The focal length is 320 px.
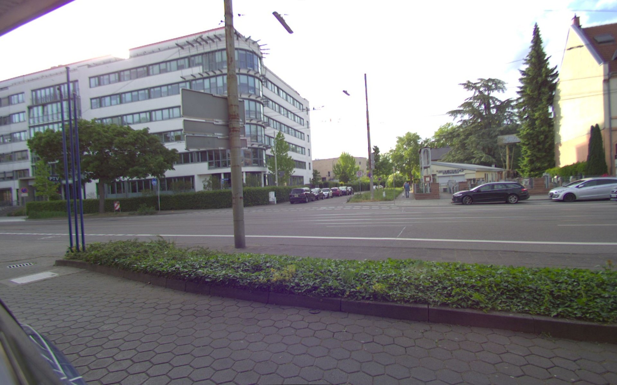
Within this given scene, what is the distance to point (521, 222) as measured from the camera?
38.9 ft

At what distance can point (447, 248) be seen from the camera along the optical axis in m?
8.04

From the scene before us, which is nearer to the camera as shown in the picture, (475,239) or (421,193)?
(475,239)

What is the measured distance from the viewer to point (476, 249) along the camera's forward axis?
326 inches

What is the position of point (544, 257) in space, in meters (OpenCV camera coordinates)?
(4.91, 1.32, 6.52)

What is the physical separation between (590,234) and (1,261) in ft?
56.0

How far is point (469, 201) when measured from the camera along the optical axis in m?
23.2

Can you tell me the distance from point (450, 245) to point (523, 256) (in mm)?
2224

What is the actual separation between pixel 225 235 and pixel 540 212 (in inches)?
559

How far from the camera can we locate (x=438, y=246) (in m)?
8.83

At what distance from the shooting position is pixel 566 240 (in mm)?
8677

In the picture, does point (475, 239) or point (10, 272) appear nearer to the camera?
point (10, 272)

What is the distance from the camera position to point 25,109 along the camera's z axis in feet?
173

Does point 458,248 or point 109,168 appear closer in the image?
point 458,248

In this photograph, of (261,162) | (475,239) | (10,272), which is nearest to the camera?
(10,272)

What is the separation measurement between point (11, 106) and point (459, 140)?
85.6 meters

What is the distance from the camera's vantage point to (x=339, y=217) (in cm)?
1842

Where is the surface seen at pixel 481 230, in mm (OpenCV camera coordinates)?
(5990, 1275, 10814)

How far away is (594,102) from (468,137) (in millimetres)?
43824

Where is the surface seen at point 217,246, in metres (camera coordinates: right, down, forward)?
(-2.76, 1.73, 10.31)

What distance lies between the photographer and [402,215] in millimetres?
17010

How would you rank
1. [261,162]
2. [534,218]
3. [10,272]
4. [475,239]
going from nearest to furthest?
[10,272], [475,239], [534,218], [261,162]

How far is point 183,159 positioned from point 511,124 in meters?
71.2
